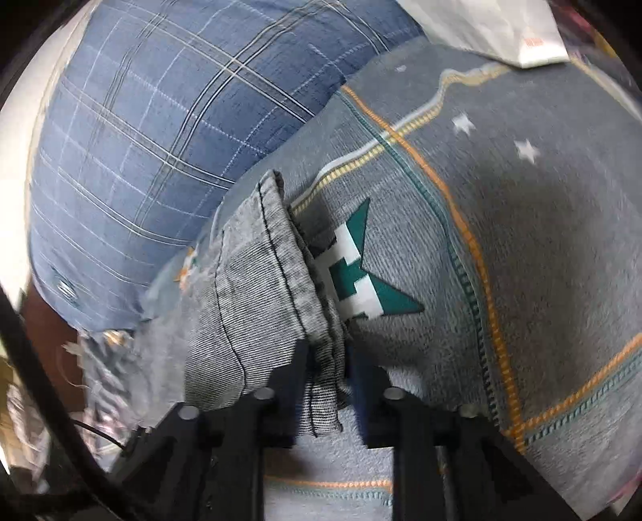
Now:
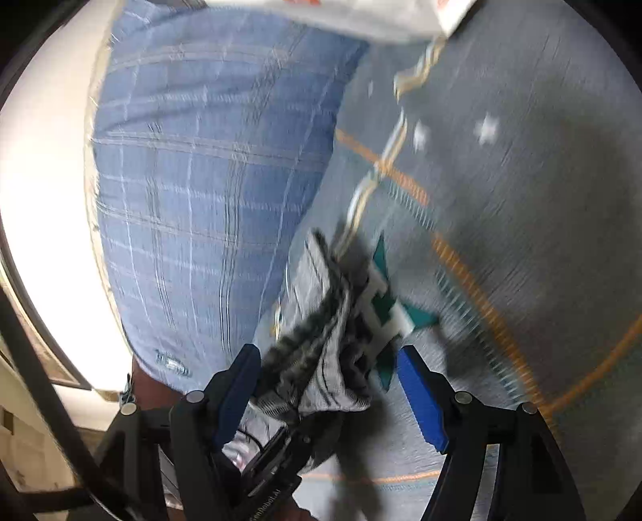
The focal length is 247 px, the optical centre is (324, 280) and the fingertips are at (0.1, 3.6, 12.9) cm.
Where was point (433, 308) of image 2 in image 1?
[417, 293]
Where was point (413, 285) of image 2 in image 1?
[396, 262]
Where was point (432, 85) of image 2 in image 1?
[484, 91]
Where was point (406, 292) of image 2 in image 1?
[384, 268]
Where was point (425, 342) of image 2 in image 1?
[395, 331]
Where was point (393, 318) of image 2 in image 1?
[358, 294]
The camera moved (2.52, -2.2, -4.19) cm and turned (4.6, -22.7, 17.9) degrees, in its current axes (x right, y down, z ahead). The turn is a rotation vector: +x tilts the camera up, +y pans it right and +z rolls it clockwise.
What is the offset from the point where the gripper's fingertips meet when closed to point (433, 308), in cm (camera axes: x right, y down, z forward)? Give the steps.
Match in image 1: (417, 293)
Lens distortion: small
Without the rotation = (417, 293) rotated by (-4.6, 22.7, -17.9) degrees = (559, 263)
Disparity in x = 559 - 433 = 126 px
Pixels from centre = 559 - 324 = 235 px
Depth = (focal length * move right - pixels from centre * move ahead) / disparity = (247 * 2.52 - 235 * (-4.19)) / 126 = (622.44 - (-984.65)) / 126 = 1607.09 / 126 = 12.8 cm
Right of the camera ~ 6.1 cm
Down from the camera ~ 1.5 cm
Offset = (right, down, depth) - fingertips = (6.1, 1.5, 12.8) - (0.1, 3.6, 12.9) = (6.0, -2.1, -0.1) cm
Between the fingers? no
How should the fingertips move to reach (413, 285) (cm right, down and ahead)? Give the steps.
Match in image 1: (396, 262)
Lens distortion: small
Without the rotation = (396, 262) rotated by (-4.6, 22.7, -17.9) degrees = (512, 237)
Disparity in x = 512 - 413 = 99 px
Pixels from centre = 512 - 324 = 188 px
Depth = (focal length * move right - pixels from centre * move ahead) / disparity = (247 * 2.52 - 188 * (-4.19)) / 99 = (622.44 - (-787.72)) / 99 = 1410.16 / 99 = 14.2 cm
Right of the camera ~ 5.3 cm
Down from the camera ~ 0.3 cm
Offset = (right, down, depth) - fingertips = (5.3, 0.3, 14.2) - (0.1, 3.6, 12.9) = (5.2, -3.3, 1.3) cm
Between the fingers? no
